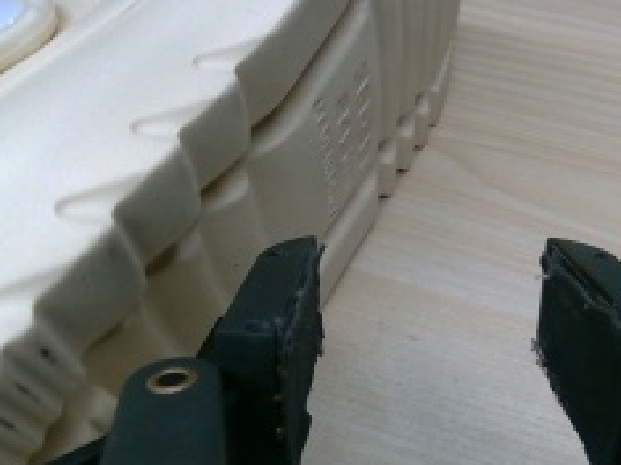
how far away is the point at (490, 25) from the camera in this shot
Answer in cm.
27.7 cm
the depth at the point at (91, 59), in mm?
100 mm
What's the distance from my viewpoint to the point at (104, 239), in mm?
81 mm
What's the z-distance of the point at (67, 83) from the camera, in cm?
9.7 cm
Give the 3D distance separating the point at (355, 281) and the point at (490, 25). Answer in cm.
16.9 cm
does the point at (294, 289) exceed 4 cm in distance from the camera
yes
